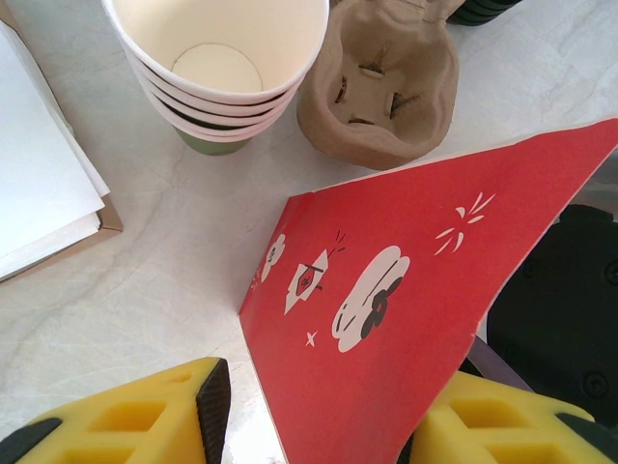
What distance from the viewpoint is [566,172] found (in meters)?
0.07

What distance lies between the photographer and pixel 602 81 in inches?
16.52

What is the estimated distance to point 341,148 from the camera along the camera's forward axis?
26.3 cm

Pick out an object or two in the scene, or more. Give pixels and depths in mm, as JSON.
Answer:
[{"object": "red bag", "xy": [405, 318], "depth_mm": 87}, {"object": "tabletop", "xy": [174, 250], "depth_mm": 303}]

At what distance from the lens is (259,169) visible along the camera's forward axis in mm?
322

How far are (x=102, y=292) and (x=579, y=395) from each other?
0.30m

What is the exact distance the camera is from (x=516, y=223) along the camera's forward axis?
0.07 m

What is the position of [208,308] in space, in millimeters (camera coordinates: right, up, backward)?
(-78, -62, -309)

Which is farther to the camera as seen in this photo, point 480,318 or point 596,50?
point 596,50

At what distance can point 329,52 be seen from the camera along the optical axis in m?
0.25

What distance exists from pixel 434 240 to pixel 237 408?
278mm

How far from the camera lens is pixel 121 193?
294mm

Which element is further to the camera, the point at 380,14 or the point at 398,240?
the point at 380,14

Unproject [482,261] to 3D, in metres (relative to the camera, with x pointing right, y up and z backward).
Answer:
(0.035, -0.005, -0.074)

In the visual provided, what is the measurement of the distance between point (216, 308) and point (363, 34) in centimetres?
23.8

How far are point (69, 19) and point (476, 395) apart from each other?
36.0 centimetres

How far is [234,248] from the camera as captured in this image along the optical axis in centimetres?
31.5

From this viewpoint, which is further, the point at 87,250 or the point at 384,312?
the point at 87,250
